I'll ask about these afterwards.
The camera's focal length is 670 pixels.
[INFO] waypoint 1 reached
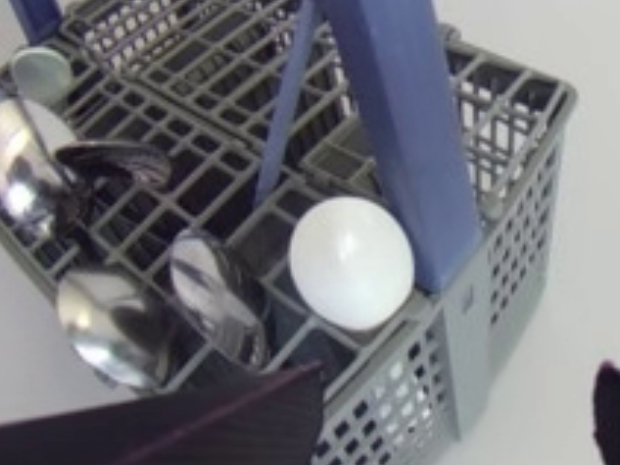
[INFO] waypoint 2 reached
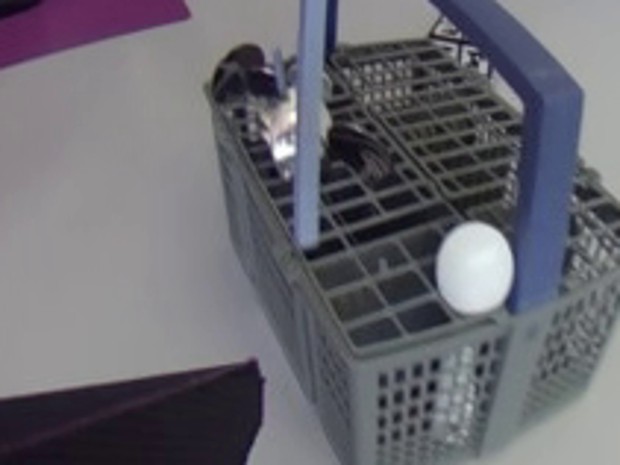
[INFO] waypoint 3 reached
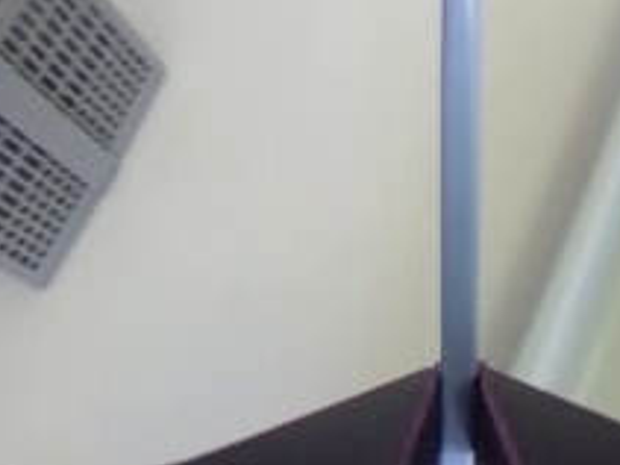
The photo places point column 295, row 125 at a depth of 32.1 centimeters.
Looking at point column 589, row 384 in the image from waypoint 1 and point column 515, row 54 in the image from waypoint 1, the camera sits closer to point column 589, row 384 in the image from waypoint 1.
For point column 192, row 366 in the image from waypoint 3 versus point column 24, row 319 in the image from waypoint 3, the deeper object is point column 24, row 319 in the image from waypoint 3.
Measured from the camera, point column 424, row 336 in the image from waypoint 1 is 16.9 centimeters away.
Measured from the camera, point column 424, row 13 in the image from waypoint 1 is 11.3 centimeters away.
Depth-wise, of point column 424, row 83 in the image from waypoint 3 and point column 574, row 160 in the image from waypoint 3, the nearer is point column 574, row 160 in the image from waypoint 3.
